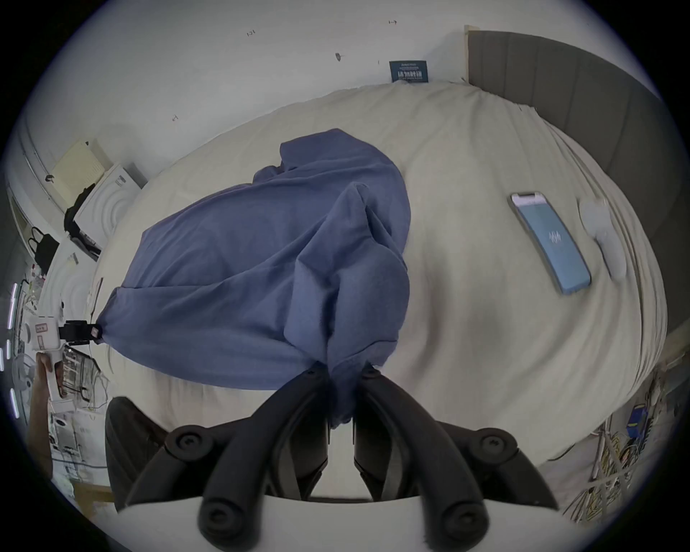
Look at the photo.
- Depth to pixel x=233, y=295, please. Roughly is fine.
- Its depth is about 8 inches.
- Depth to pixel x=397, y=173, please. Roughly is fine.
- Its depth is about 10 inches.
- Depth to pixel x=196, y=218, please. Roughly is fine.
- Its depth is about 11 inches.
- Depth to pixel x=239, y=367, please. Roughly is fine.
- Its depth is about 7 inches.
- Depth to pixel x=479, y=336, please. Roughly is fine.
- Its depth is about 6 inches.
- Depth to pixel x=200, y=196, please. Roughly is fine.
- Its depth is about 15 inches.
